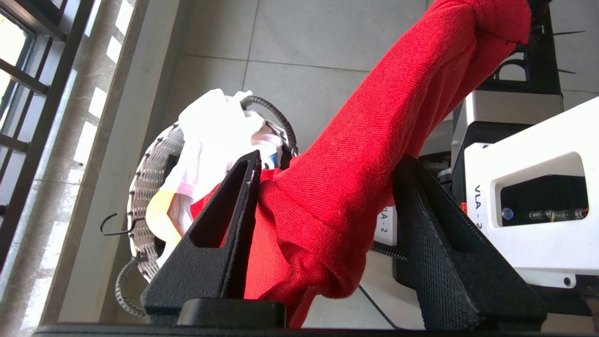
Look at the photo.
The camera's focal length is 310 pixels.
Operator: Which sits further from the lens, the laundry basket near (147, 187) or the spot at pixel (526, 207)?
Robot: the laundry basket near (147, 187)
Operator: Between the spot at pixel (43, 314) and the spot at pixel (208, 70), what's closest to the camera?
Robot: the spot at pixel (43, 314)
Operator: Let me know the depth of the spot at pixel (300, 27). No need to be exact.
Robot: 42 in
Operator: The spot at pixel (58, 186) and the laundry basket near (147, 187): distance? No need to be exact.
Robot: 9 in
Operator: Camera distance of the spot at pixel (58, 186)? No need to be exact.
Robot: 26 in
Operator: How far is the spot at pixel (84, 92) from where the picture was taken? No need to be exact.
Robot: 28 in
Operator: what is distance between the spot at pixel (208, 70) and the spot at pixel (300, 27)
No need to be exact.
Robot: 14 in
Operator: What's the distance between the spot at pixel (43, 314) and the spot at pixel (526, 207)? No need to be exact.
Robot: 35 in
